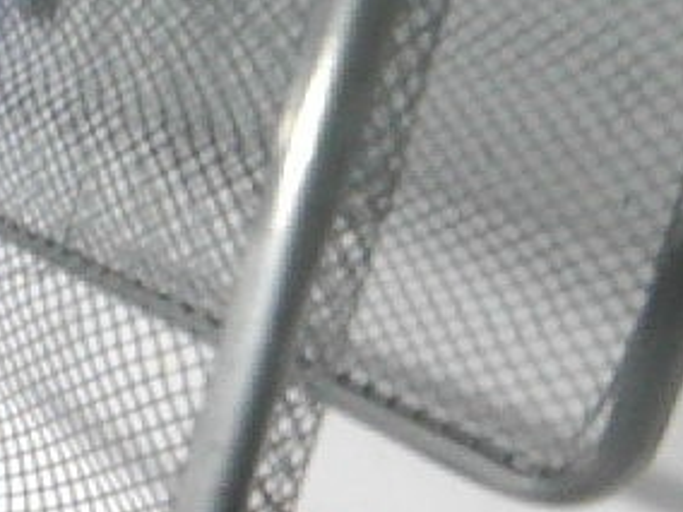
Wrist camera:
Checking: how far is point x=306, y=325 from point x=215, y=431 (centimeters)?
about 1.0 centimeters
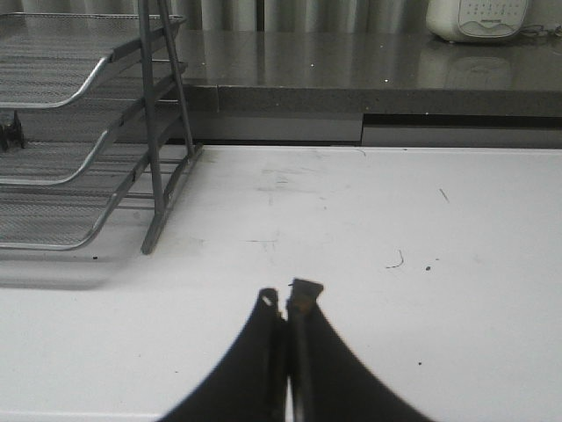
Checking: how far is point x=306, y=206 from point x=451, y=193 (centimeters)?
about 19.1 centimeters
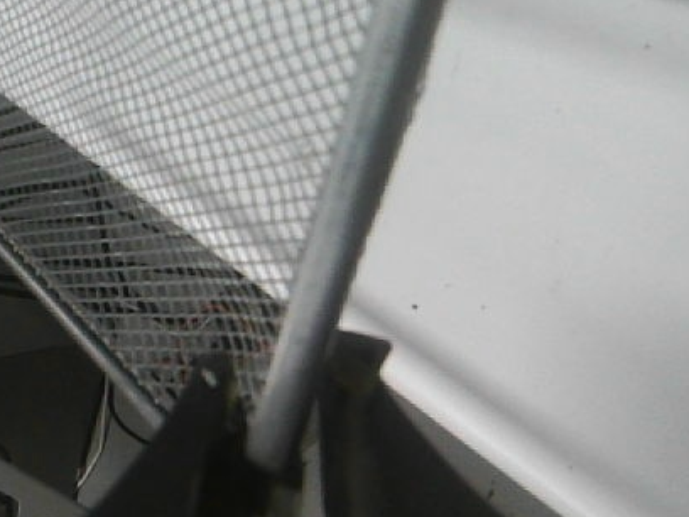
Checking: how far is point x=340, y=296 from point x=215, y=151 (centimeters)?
about 19.4 centimeters
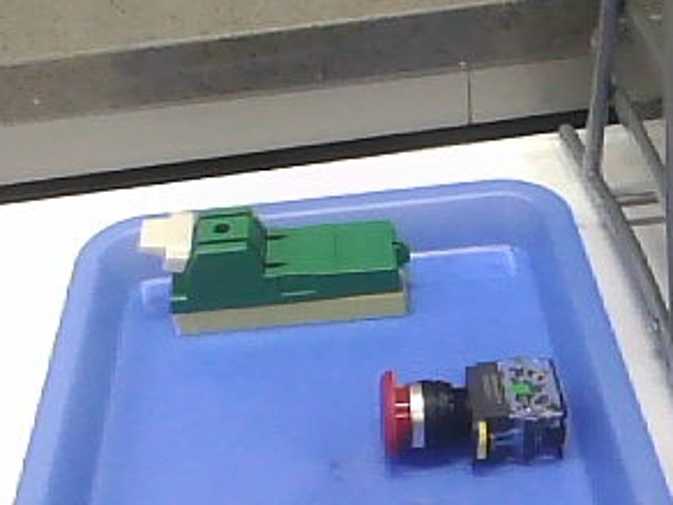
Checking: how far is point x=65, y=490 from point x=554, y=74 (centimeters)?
about 36.7 centimeters
